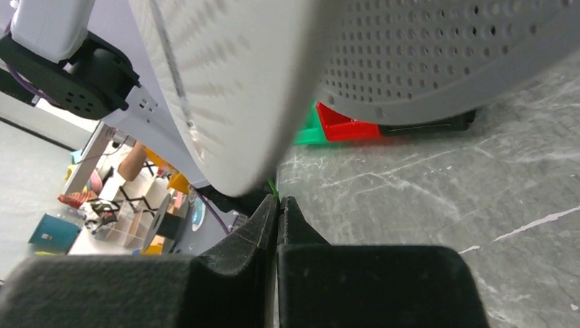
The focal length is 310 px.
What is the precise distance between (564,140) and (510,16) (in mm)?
309

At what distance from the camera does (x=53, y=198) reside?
2786mm

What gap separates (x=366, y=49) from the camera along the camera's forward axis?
10.2 cm

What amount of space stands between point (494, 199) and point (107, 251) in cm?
290.2

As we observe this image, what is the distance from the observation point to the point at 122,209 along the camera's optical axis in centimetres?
274.1

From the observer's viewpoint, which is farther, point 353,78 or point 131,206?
point 131,206

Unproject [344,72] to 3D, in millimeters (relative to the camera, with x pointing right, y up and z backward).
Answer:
(20, 33, -114)

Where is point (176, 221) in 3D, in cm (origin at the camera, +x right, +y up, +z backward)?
(-37.3, -18.8, -102.7)

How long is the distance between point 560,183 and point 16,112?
390.2cm

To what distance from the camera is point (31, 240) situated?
2.395 m

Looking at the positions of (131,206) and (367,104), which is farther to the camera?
(131,206)

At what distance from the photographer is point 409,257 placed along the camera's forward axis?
3.3 cm

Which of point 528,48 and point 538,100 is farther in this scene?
point 538,100

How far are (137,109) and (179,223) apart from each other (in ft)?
2.148

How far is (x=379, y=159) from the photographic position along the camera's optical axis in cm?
46.5

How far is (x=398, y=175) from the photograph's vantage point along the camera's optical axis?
1.387 ft

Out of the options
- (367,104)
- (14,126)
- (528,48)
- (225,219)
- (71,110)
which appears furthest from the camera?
(14,126)

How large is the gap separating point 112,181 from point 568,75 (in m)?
3.300

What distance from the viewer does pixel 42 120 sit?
302.4 centimetres

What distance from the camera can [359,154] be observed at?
1.664 feet

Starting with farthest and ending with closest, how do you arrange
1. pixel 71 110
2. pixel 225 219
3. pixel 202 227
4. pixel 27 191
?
pixel 27 191
pixel 202 227
pixel 225 219
pixel 71 110

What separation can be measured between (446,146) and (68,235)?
9.576 ft

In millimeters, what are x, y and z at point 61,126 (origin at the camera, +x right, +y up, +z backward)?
(-2270, 371, -3092)
